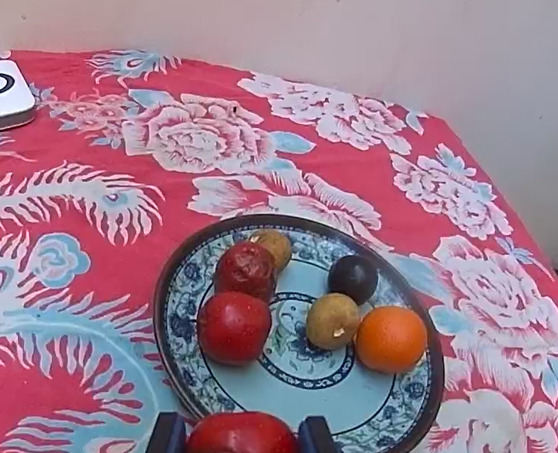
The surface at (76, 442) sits 152 millimetres from the camera.
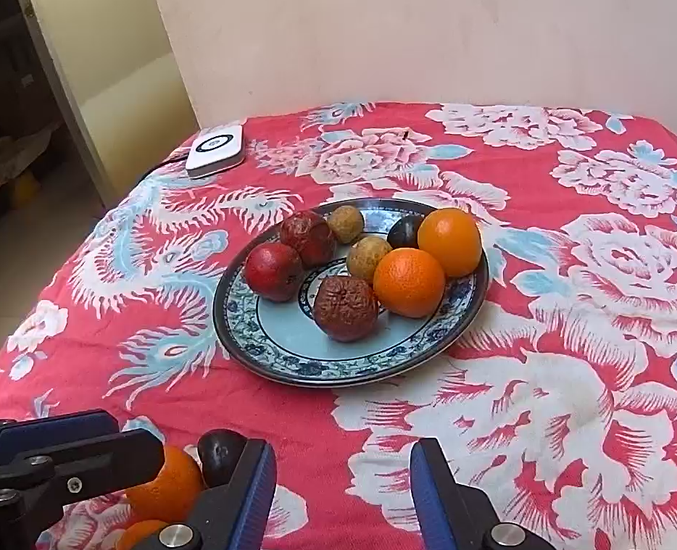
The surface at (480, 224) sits 278 millimetres from the camera.
